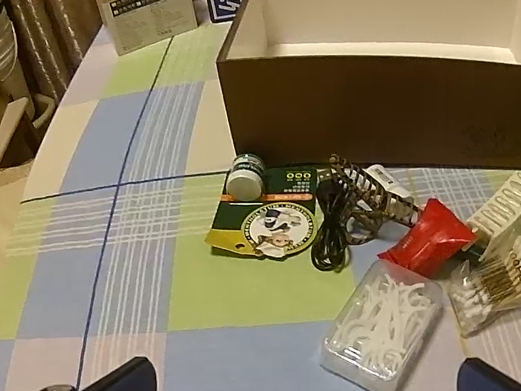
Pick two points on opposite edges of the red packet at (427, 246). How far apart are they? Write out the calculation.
True span ≈ 5.3 cm
Edge pixels: (407, 269), (455, 216)
Span in the image = √((455 - 407)² + (269 - 216)²) = 72 px
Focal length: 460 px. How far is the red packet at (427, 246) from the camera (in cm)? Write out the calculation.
Depth = focal length × true span / span in the image = 460 × 5.3 / 72 = 33.9 cm
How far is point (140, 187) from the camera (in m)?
0.44
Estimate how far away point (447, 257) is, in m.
0.33
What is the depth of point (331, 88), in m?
0.36
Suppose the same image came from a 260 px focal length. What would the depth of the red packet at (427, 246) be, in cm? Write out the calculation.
Depth = focal length × true span / span in the image = 260 × 5.3 / 72 = 19.1 cm
